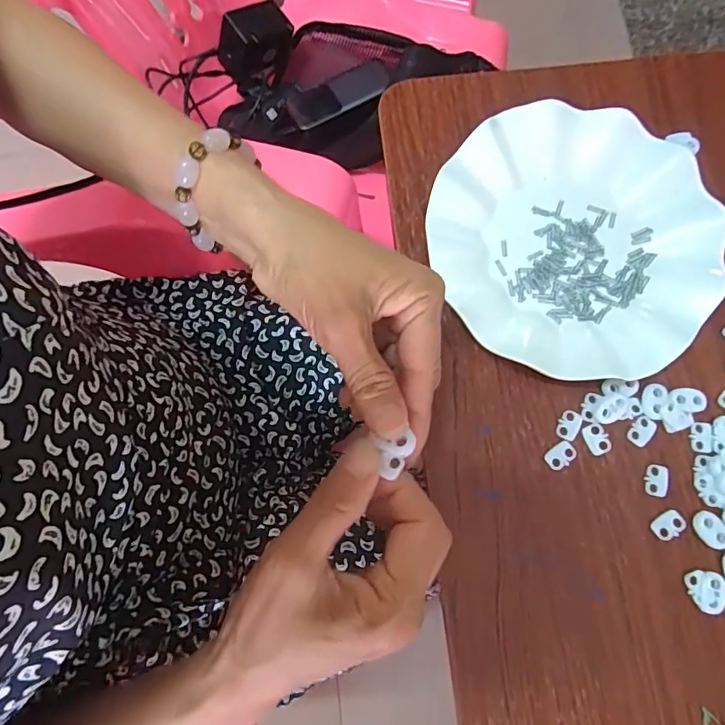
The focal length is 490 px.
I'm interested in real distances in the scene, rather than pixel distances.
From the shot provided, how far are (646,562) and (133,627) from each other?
1.023 feet

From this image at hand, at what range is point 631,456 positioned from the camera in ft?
1.012

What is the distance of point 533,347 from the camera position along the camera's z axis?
1.015 feet

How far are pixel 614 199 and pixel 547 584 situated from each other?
10.06 inches

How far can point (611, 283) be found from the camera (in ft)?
1.083

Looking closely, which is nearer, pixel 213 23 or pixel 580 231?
pixel 580 231

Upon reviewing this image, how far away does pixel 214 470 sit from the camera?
37.3 cm

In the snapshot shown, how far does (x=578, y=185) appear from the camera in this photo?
0.345 m

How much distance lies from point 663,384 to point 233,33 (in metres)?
0.593

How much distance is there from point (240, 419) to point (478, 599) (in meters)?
0.235

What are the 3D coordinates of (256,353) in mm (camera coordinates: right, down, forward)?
(-95, -8, 440)

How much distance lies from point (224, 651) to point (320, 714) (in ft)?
2.168

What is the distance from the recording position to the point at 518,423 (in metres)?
0.315

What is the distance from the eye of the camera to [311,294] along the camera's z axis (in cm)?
21.3

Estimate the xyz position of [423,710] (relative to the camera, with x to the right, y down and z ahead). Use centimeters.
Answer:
(9.1, 51.7, 72.8)

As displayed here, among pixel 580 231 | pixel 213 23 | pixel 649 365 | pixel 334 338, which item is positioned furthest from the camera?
pixel 213 23

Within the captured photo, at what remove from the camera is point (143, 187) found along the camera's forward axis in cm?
26.5

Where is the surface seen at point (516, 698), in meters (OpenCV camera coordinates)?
(0.087, 0.190, 0.277)

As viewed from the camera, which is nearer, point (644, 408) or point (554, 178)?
point (644, 408)

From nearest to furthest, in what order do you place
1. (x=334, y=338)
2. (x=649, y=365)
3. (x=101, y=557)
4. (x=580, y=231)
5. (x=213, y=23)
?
(x=334, y=338) → (x=101, y=557) → (x=649, y=365) → (x=580, y=231) → (x=213, y=23)

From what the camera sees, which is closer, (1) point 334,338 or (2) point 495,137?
(1) point 334,338

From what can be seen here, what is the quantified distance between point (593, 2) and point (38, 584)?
4.507 feet

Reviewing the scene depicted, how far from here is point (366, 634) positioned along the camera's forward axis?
198 millimetres
